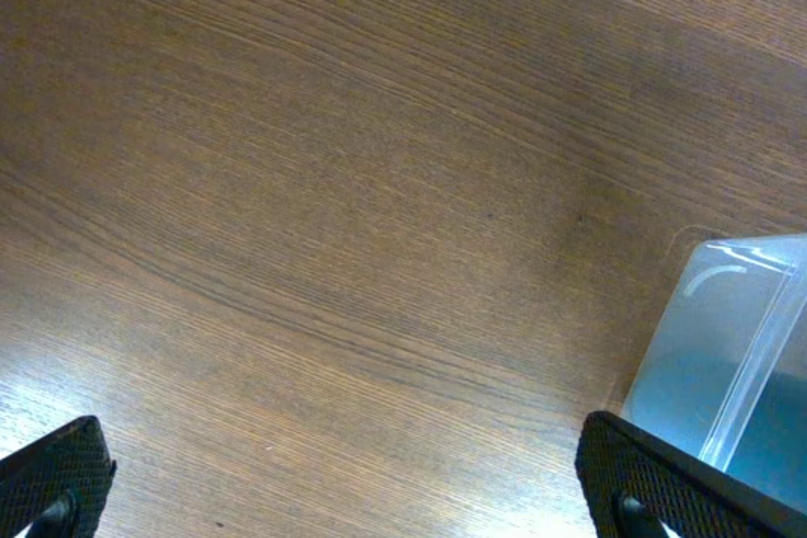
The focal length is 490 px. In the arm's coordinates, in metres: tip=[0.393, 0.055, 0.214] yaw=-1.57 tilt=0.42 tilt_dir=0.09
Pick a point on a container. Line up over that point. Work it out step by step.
Container: pixel (729, 396)
Spot straight below the gripper: (359, 305)
Offset right in the picture: about 0.162 m
Offset up in the picture: about -0.025 m
Picture right, in the arm's axes = (cos(yaw), sin(yaw)) = (cos(-1.57), sin(-1.57)) = (0.001, -1.000)
Picture up, in the arm's axes = (-sin(yaw), cos(yaw)) = (1.000, 0.001)
Move = offset right * picture right + offset up * picture up = 0.162 * (0.001, -1.000) + (-0.025) * (1.000, 0.001) = (-0.025, -0.162) m
Target = tip + move = (0.393, 0.055) + (-0.025, -0.162) = (0.368, -0.107) m
Length of the move = sqrt((-0.025)^2 + (-0.162)^2) = 0.164 m
Lined up already (within 0.02 m)? 0.164 >= 0.02, so no
